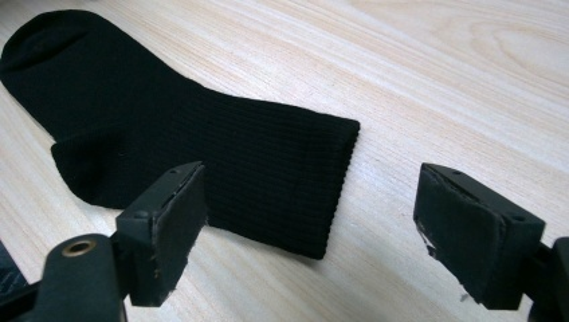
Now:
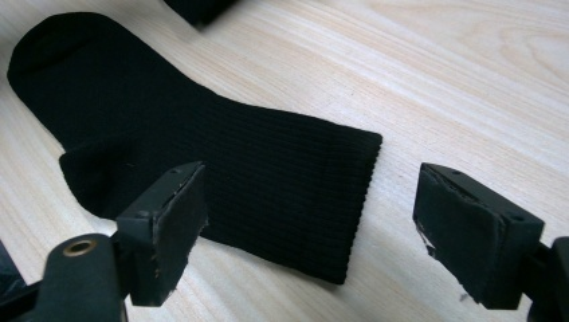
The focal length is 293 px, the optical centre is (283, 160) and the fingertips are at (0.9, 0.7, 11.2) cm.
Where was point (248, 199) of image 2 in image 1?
[234, 183]
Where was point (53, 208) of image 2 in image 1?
[44, 198]
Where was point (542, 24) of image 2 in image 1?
[509, 19]
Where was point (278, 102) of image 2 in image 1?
[262, 93]
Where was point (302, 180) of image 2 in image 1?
[284, 165]
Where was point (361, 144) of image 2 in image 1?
[340, 130]
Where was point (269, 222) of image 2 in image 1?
[252, 204]
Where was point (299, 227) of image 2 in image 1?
[281, 208]
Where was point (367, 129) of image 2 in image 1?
[345, 117]
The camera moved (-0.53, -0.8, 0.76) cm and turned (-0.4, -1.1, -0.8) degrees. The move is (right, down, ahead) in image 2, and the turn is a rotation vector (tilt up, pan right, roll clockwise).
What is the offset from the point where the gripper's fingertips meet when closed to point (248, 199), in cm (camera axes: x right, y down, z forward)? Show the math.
In image 1: (234, 183)
Lens distortion: small
Corrected for the turn = (234, 183) rotated by (0.4, 1.1, 0.8) degrees = (239, 180)
Shift in y = 180 - 199 = -19 px
Pixels from centre = 180 - 160 = 20 px
Depth = (focal length × move down - pixels from centre × move ahead) / shift = (293 × (-0.8) - 20 × 0.76) / (-19) = (-234.4 - 15.2) / (-19) = -249.6 / (-19) = 13.1 cm
Right of the camera = (x - centre x) × depth / focal length = (248 - 283) × 13.1 / 293 = -1.6 cm
Down from the camera = (y - centre y) × depth / focal length = (199 - 160) × 13.1 / 293 = 1.7 cm
From the fingertips = (right, down, depth) - fingertips = (-1.6, 1.7, 13.1) - (0.9, 0.7, 11.2) = (-2.5, 1.0, 1.9) cm
Between the fingers? maybe
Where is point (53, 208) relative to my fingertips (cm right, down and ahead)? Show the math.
In image 1: (44, 198)
Lens distortion: small
Corrected for the turn = (44, 198) rotated by (0.4, 1.1, 0.8) degrees = (53, 192)
Shift in y = 192 - 208 = -16 px
Pixels from centre = 192 - 160 = 32 px
Depth = (focal length × move down - pixels from centre × move ahead) / shift = (293 × (-0.8) - 32 × 0.76) / (-16) = (-234.4 - 24.32) / (-16) = -258.72 / (-16) = 16.2 cm
Right of the camera ≈ -13.0 cm
Down from the camera ≈ 2.7 cm
From the fingertips = (right, down, depth) - fingertips = (-13.0, 2.7, 16.2) - (0.9, 0.7, 11.2) = (-13.9, 2.0, 5.0) cm
Between the fingers? no
